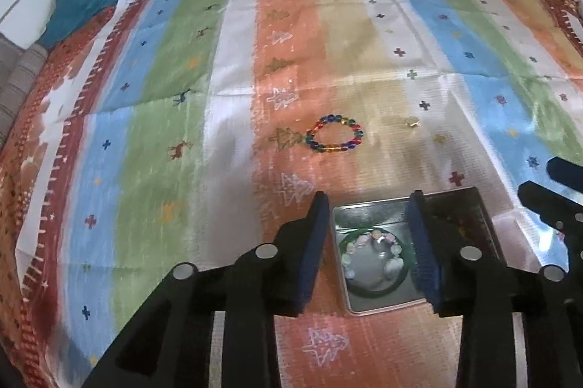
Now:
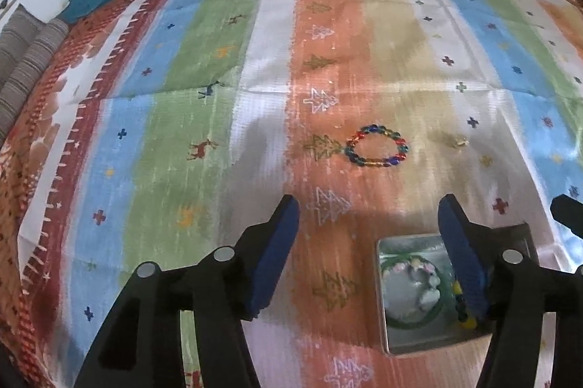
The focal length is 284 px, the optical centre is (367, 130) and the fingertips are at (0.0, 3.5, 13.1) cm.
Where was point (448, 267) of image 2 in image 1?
[408, 236]
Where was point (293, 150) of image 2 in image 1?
[259, 143]
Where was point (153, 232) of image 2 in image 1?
[140, 230]
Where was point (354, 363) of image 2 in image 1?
[329, 333]
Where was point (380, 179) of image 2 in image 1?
[339, 162]
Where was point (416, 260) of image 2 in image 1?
[377, 232]
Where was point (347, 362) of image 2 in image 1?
[321, 332]
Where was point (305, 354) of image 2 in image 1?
[281, 326]
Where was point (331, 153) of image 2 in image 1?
[293, 143]
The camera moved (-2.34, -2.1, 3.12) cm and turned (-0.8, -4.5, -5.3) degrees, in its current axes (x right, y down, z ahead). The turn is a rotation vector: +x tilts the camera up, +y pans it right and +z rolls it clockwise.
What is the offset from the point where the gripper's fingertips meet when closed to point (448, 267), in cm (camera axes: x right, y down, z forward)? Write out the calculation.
Same point in image 1: (408, 236)
Lens distortion: too large to triangulate
Estimated depth ≈ 24.0 cm
Right of the camera ≈ 7.7 cm
Down from the camera ≈ 13.0 cm
From the fingertips = (right, down, depth) - fingertips = (7.7, 13.0, 24.0) - (0.0, 3.5, 13.1) = (7.7, 9.5, 10.9) cm
Between the fingers? no
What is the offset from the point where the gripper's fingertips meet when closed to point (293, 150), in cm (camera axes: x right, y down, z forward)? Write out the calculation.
Same point in image 1: (259, 143)
Lens distortion: small
Without the rotation = (259, 143) rotated by (0.8, 4.5, 5.3) degrees = (283, 130)
Disparity in y = 130 - 150 = -20 px
Pixels from centre = 130 - 130 = 0 px
Depth = (focal length · move down - pixels from centre · move ahead) / disparity = (284 · (-2.1) - 0 · 3.12) / (-20) = (-596.4 - 0) / (-20) = -596.4 / (-20) = 29.8 cm
Right of the camera ≈ -8.0 cm
Down from the camera ≈ 2.2 cm
From the fingertips = (right, down, depth) - fingertips = (-8.0, 2.2, 29.8) - (0.0, 3.5, 13.1) = (-8.0, -1.3, 16.7) cm
Between the fingers? no
